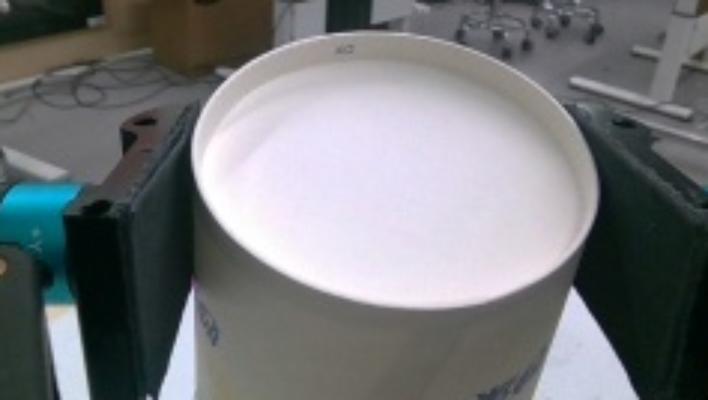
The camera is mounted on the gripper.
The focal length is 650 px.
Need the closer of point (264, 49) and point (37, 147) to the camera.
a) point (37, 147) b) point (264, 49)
a)
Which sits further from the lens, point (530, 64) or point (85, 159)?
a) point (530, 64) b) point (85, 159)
a)
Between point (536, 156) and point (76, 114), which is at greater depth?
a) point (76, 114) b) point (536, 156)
a)
